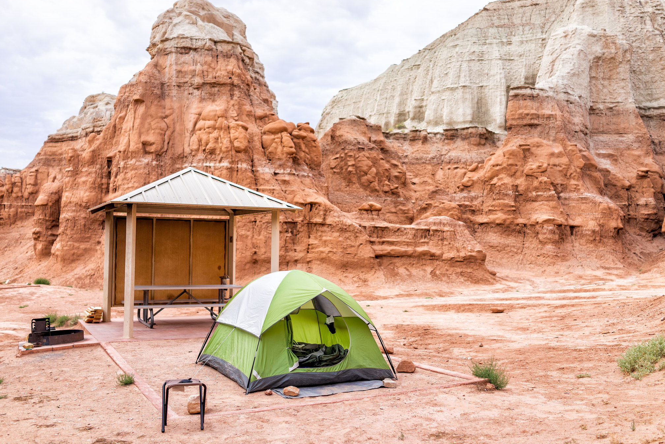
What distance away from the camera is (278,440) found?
593cm

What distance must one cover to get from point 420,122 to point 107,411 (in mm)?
69337

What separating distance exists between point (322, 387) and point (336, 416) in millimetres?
1447

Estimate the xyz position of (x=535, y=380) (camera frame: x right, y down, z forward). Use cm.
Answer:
(370, 289, 904)

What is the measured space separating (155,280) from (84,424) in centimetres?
974

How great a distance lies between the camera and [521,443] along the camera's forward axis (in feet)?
19.0

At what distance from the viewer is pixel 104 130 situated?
33.8m

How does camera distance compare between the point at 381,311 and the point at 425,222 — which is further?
the point at 425,222

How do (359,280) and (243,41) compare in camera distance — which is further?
(243,41)

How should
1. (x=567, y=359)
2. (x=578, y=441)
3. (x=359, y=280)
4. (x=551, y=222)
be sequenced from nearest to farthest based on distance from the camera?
(x=578, y=441) < (x=567, y=359) < (x=359, y=280) < (x=551, y=222)

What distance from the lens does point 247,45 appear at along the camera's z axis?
44047 millimetres

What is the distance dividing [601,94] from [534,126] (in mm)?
11826

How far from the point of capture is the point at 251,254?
29.0 meters

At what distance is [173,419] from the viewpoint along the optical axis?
21.5 feet

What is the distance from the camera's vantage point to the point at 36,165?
46.7 m

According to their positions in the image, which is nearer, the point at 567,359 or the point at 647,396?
the point at 647,396

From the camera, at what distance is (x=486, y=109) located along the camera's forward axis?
67551 millimetres

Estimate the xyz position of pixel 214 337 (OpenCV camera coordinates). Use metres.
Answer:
(-2.38, 2.32, 10.06)

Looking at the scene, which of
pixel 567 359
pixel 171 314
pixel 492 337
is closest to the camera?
pixel 567 359

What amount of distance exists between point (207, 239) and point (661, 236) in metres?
47.0

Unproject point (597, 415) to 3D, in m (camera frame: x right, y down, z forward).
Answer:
(3.49, 2.54, 6.53)

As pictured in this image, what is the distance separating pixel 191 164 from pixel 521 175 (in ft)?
97.2

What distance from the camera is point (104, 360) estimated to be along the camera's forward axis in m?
10.3
